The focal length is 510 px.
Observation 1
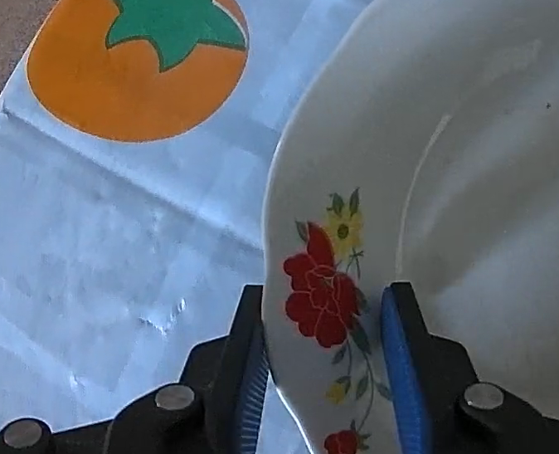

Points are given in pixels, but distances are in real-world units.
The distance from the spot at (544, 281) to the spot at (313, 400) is 0.076 metres.
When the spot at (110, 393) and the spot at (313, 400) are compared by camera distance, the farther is the spot at (110, 393).
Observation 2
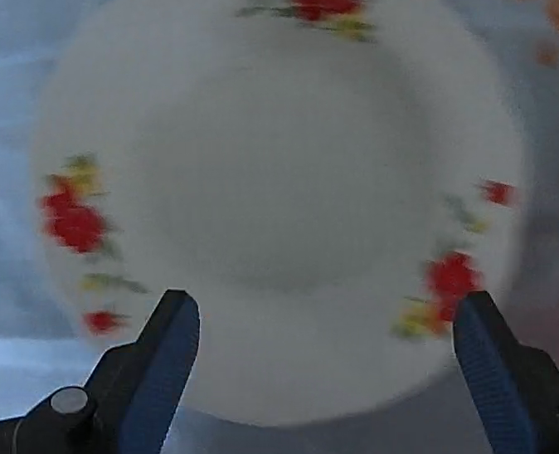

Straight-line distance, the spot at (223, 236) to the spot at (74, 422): 0.124 metres.
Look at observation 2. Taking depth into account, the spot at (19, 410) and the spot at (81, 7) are 0.193 metres apart.
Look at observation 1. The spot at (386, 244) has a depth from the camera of 0.125 metres.
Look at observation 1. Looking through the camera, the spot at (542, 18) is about 0.115 metres away.
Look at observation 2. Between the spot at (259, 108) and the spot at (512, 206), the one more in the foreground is the spot at (512, 206).
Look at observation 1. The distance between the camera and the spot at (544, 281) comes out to 0.133 metres.
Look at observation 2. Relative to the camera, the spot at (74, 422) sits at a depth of 0.072 metres.
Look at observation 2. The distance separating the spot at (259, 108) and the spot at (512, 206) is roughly 0.104 metres.
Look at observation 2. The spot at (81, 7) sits 0.227 metres from the camera.
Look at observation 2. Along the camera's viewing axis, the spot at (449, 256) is 0.171 metres out.
